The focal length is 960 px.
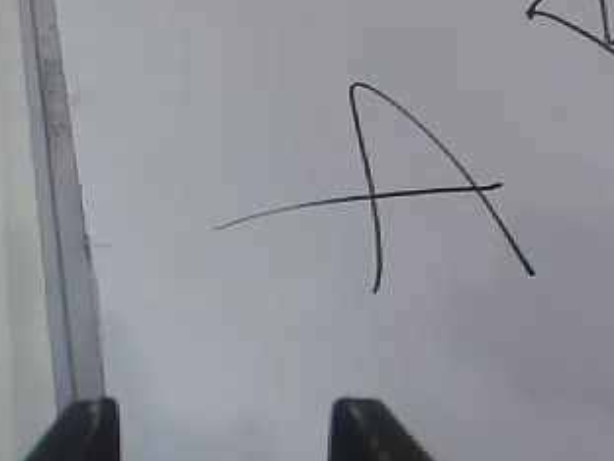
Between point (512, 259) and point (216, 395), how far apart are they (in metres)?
0.125

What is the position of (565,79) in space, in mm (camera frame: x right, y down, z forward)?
(112, -66, 436)

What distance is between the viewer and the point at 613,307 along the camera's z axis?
36.4 cm

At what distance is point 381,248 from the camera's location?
1.233ft

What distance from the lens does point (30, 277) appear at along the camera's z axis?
1.192 feet

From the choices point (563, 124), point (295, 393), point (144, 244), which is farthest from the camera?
point (563, 124)

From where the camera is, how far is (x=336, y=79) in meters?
0.431

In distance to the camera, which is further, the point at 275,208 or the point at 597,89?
the point at 597,89

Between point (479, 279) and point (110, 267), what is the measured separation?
5.47 inches

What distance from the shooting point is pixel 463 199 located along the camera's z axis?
0.392 metres

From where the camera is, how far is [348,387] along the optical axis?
1.111 feet

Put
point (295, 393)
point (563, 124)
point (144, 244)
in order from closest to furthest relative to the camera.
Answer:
point (295, 393), point (144, 244), point (563, 124)

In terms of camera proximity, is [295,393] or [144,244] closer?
[295,393]

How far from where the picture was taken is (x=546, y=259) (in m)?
0.376

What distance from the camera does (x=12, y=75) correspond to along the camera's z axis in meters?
0.430

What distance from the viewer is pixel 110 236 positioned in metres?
0.373

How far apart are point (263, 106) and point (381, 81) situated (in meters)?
0.054

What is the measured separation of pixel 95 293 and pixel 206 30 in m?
0.152

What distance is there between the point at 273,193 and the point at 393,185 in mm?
48

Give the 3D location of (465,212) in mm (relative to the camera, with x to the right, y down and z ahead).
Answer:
(62, -7, 388)

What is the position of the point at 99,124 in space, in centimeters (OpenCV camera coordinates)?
(-8.9, -4.6, 40.9)

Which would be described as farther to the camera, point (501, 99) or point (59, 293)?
point (501, 99)

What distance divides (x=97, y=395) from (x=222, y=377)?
4.4cm
